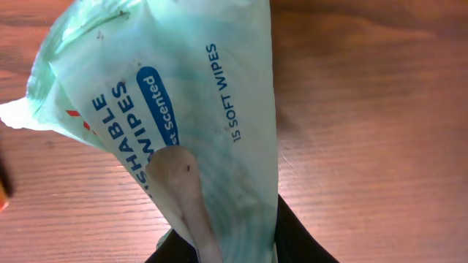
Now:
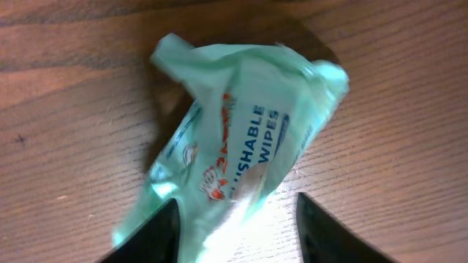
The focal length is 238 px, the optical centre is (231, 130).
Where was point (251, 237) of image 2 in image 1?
hidden
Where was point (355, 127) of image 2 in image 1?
[411, 155]
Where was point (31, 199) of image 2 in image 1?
[90, 162]
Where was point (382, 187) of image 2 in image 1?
[421, 217]
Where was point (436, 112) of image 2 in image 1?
out of view
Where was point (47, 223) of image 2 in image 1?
[98, 189]
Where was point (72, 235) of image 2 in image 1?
[118, 205]
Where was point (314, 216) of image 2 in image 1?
on the gripper
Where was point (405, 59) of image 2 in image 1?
out of view
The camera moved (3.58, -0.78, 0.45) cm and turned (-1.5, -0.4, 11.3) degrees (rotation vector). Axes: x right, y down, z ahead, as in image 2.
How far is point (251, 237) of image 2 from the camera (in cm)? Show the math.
In image 1: hidden, so can't triangulate
Depth by eye ≈ 14.5 cm
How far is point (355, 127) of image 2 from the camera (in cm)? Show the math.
In image 1: (411, 155)
Lens distortion: small
With the camera's turn undone = (411, 155) rotated by (1.5, 0.4, -11.3) degrees = (414, 113)
Disparity in x = 414 − 355 = 59 px
Pixels from centre = 414 − 231 = 183 px
Depth = (focal length × move right − pixels from centre × move ahead) ÷ disparity = (238 × 3.58 − 183 × 0.45) ÷ 59 = (852.04 − 82.35) ÷ 59 = 769.69 ÷ 59 = 13.0 cm
